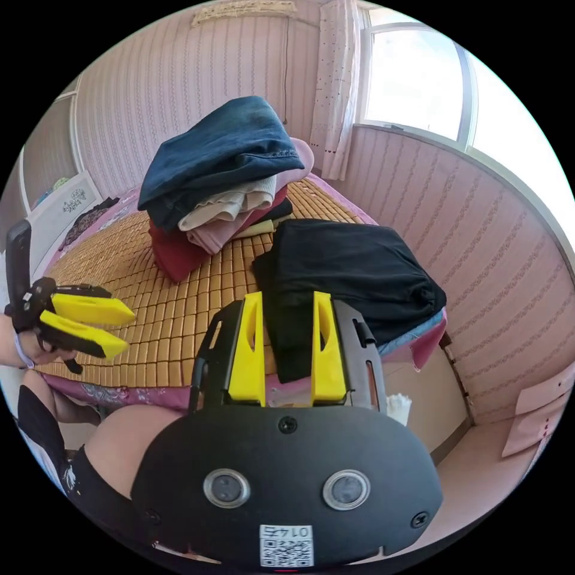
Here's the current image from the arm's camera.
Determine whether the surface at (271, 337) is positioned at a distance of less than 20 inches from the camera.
Yes
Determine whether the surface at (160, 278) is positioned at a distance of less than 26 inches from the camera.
Yes
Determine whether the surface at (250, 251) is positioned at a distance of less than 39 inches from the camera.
Yes
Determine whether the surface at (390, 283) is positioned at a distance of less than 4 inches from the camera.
No
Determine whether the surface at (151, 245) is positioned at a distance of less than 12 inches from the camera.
No
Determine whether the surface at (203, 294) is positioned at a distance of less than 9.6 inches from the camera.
No
